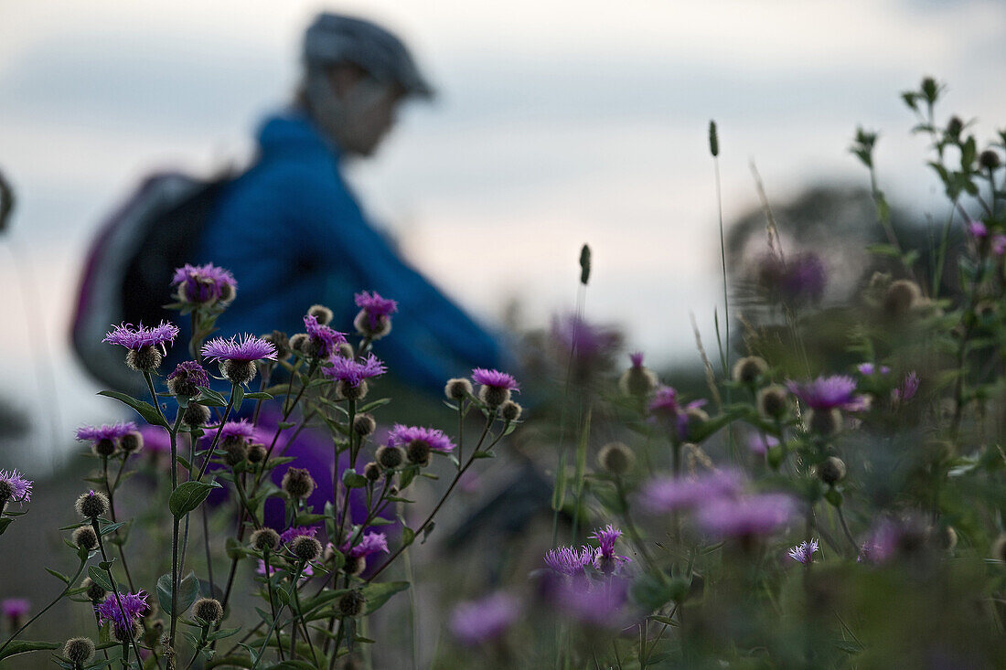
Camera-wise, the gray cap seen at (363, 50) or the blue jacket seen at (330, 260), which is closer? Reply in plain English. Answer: Looking at the gray cap seen at (363, 50) and the blue jacket seen at (330, 260), the camera sits closer to the blue jacket.
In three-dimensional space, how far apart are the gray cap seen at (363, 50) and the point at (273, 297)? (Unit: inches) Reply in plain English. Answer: The vector from the gray cap seen at (363, 50) to the point at (273, 297) has a length of 30.9 in.
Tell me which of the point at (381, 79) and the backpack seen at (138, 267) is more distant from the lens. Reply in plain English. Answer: Between the point at (381, 79) and the backpack seen at (138, 267), the more distant from the lens is the point at (381, 79).
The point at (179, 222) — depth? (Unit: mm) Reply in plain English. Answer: The depth of the point at (179, 222) is 2514 mm.
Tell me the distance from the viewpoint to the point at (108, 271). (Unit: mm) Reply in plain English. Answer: The point at (108, 271) has a depth from the camera of 2458 mm.
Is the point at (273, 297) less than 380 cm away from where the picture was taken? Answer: yep
